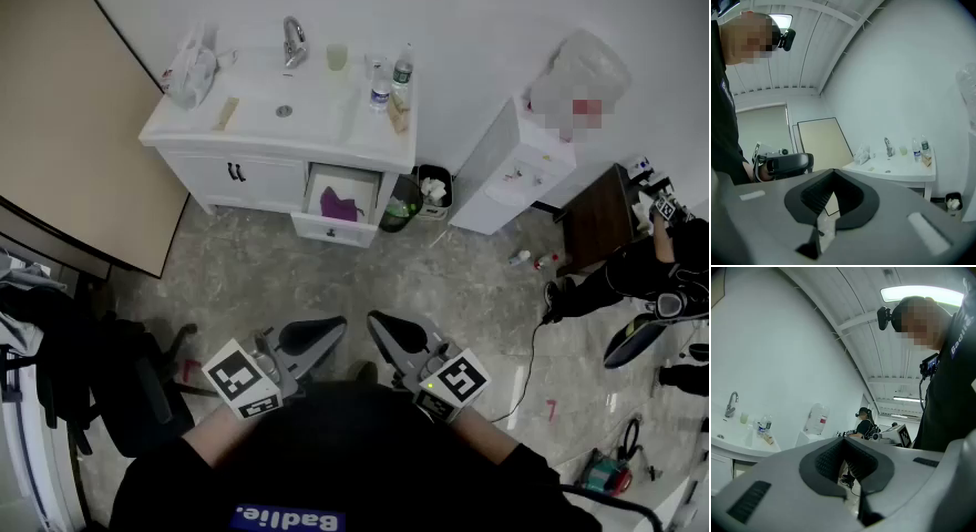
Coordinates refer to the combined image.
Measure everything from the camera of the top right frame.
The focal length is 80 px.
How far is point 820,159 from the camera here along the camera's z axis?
134.0 centimetres

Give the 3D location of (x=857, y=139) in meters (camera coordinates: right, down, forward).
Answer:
(0.260, 0.123, 1.472)

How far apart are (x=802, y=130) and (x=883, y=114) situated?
142.9cm

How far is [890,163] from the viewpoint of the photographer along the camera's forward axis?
85.8cm

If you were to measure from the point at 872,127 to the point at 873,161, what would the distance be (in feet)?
1.67

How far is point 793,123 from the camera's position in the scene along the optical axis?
1.58 metres

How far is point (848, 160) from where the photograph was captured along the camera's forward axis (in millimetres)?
1586

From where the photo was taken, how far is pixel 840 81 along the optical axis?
59.15 inches

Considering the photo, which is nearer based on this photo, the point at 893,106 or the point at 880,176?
the point at 880,176

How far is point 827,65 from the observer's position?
149.0 centimetres

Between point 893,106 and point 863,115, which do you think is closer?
point 893,106

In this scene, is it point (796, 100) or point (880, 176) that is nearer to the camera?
point (880, 176)

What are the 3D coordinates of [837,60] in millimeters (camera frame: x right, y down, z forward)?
(-97, -1528, 1290)

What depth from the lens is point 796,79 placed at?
1554 millimetres

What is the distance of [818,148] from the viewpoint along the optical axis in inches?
55.57

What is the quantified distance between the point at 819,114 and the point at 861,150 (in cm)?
141.4

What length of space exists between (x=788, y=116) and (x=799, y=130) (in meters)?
0.61
